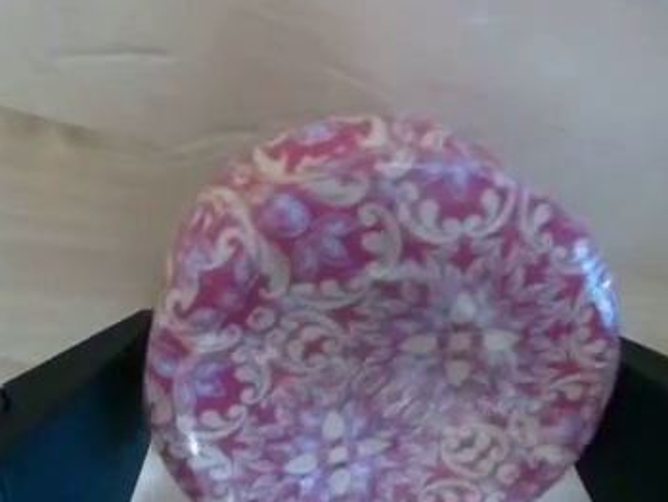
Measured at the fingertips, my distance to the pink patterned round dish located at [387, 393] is 0.03 m.
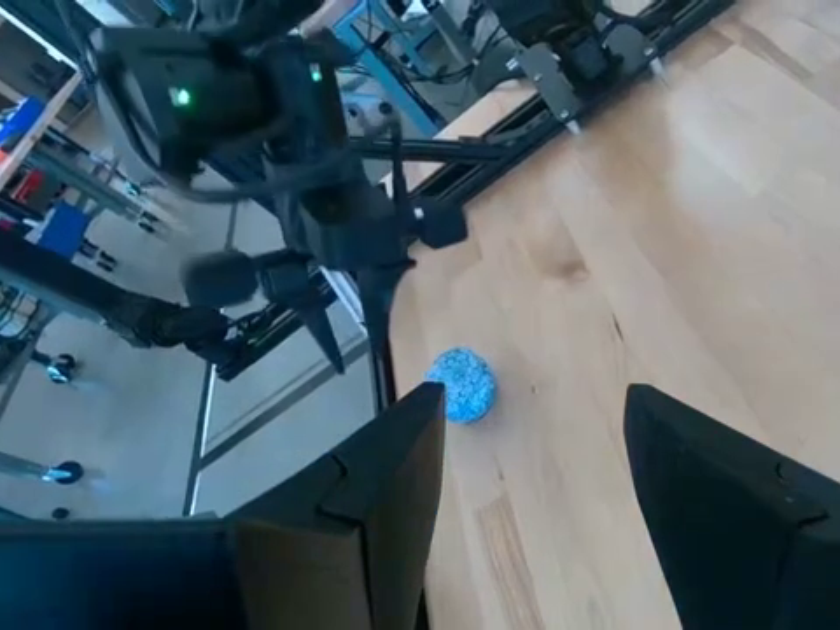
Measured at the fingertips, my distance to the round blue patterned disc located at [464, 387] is 0.38 m.
